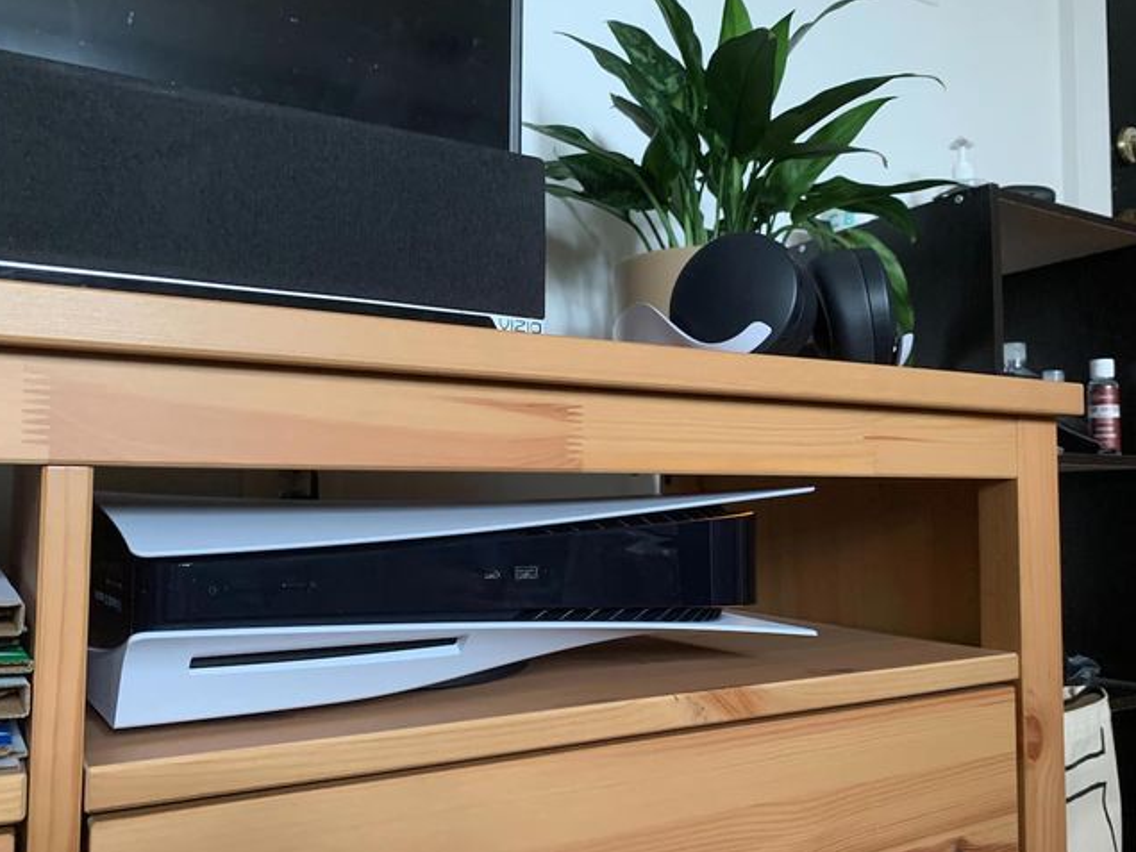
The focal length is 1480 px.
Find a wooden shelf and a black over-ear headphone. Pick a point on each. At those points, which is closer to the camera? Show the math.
Wooden shelf: at (529, 711), depth ≈ 75.4 cm
Black over-ear headphone: at (788, 299), depth ≈ 90.9 cm
Compare the depths: 75.4 < 90.9
Closer to the camera: wooden shelf
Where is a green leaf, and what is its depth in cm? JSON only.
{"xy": [820, 109], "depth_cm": 105.1}
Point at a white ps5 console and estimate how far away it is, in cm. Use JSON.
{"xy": [388, 595], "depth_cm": 76.8}
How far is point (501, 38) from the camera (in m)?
1.002
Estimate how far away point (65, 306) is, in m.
0.653
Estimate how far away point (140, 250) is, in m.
0.730
